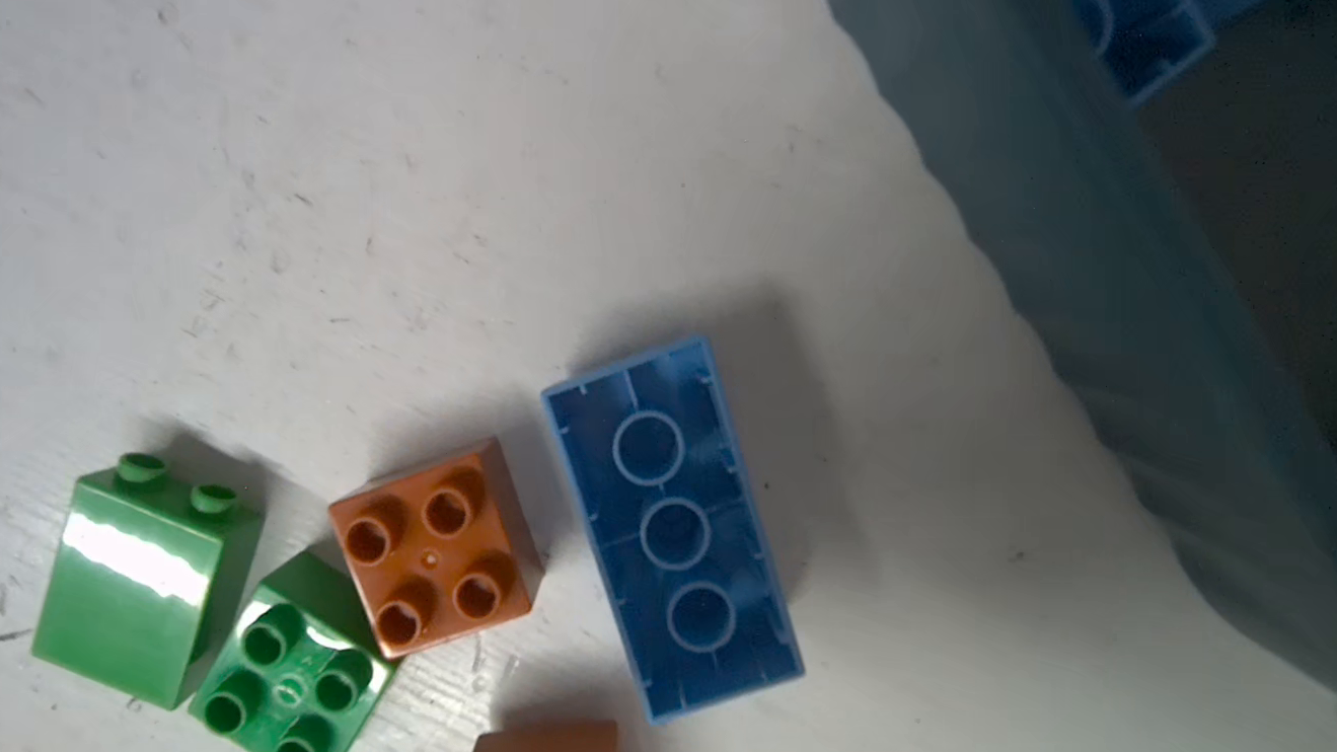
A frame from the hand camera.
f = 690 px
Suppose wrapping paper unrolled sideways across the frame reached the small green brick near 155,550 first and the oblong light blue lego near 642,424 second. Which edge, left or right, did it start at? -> Left
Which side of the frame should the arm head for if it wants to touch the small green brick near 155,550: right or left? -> Left
